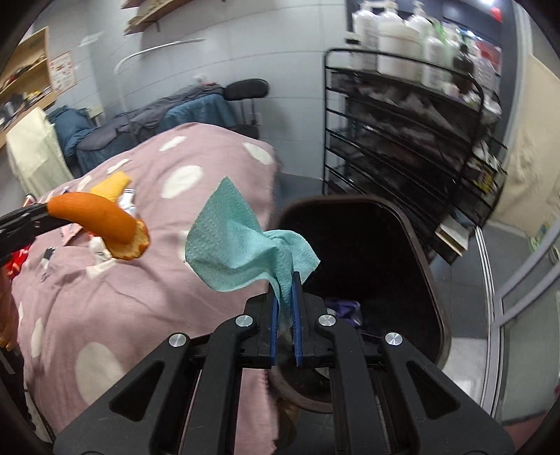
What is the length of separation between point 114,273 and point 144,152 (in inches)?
14.01

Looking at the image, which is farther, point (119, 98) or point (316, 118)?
point (119, 98)

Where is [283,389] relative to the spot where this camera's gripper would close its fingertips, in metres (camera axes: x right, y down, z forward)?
(-0.001, 0.113, 0.027)

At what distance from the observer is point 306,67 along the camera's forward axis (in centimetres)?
95.7

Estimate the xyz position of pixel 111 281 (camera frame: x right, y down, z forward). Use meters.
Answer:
(-0.188, 0.061, 0.172)

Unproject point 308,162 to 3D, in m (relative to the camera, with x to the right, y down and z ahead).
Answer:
(0.169, -0.430, 1.412)

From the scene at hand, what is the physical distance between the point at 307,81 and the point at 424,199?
959 mm

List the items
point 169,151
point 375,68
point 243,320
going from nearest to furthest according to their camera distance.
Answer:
1. point 243,320
2. point 169,151
3. point 375,68

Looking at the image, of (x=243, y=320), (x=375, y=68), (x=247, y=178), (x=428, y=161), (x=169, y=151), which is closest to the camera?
(x=243, y=320)

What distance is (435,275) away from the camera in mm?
853

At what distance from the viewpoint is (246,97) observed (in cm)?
109.5

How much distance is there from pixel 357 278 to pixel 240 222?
398 mm

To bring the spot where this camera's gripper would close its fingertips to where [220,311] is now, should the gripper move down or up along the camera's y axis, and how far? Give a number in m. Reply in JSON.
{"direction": "down", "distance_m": 0.039}

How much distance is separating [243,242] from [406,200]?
21.15 inches

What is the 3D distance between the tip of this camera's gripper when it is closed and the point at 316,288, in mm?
384

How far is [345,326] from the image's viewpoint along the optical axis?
7.5 cm

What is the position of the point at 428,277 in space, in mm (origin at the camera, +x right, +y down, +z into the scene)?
(184, 65, 224)

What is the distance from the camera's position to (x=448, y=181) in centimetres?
40.4

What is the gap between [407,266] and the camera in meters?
0.271

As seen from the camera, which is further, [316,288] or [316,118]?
[316,118]

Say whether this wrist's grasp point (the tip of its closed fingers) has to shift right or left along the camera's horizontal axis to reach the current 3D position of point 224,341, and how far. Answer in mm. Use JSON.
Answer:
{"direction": "left", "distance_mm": 22}

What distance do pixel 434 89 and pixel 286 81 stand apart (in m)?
0.966

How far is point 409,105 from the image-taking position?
0.372m

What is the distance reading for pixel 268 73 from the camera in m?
1.056

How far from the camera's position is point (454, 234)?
1.321 feet

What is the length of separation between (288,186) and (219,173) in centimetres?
115.9
